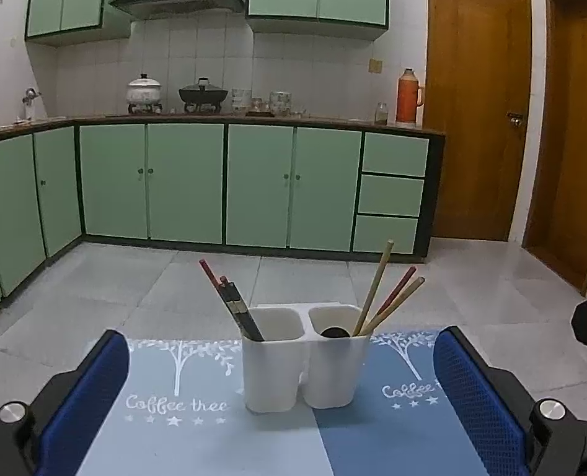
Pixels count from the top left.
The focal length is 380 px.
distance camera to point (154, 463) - 34.4 centimeters.
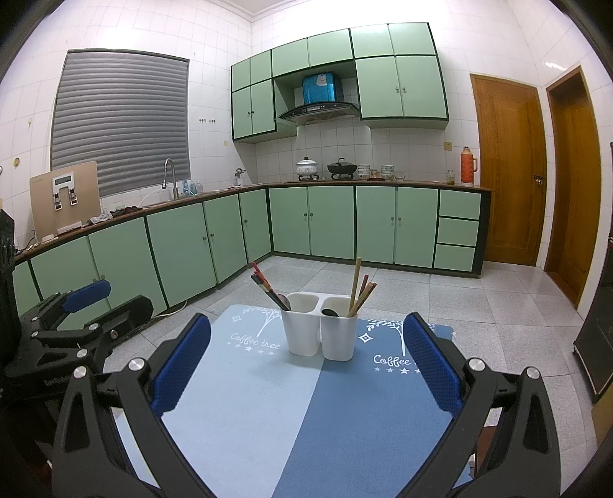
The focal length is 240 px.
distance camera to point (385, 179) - 193.9 centimeters.
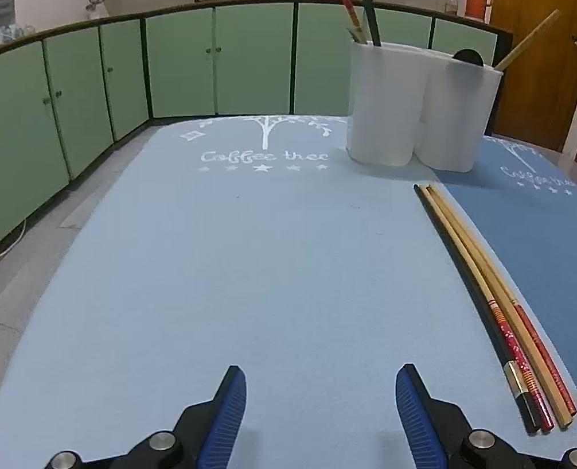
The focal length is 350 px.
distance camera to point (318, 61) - 180.6 centimeters.
